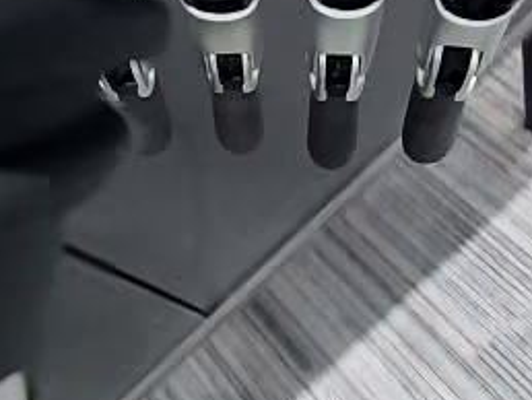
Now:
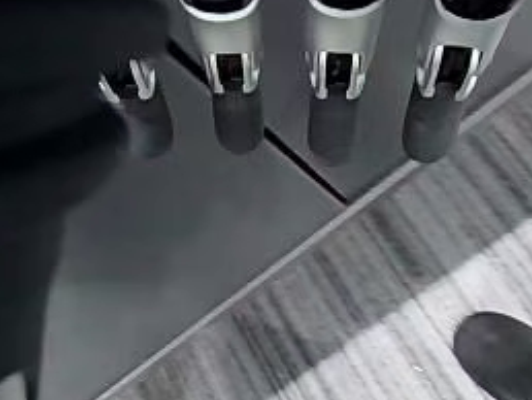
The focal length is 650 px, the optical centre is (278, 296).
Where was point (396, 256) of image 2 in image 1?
[286, 351]
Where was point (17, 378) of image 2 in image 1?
on the gripper
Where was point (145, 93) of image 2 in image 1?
on the gripper
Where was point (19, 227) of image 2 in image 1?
on the gripper
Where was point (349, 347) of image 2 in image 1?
out of view
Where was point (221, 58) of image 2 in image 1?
on the gripper
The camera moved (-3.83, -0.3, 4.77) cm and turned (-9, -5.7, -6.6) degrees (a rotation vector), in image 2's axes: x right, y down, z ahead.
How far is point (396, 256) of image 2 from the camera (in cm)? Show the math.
Same point in image 1: (286, 351)
Lens distortion: small
With the camera's turn undone = (286, 351) rotated by (9, 5.7, 6.6) degrees = (350, 253)
Parallax in x = 350 − 396 = -46 px
Pixels from centre = 350 − 278 = 72 px
Depth = (focal length × move right − pixels from centre × move ahead) ÷ parallax = (650 × (-3.83) − 72 × 4.77) ÷ (-46) = (-2489.5 − 343.44) ÷ (-46) = -2832.94 ÷ (-46) = 61.6 cm
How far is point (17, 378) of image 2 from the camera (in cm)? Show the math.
Same point in image 1: it moves with the camera, so can't triangulate
Depth by eye ≈ 7.5 cm
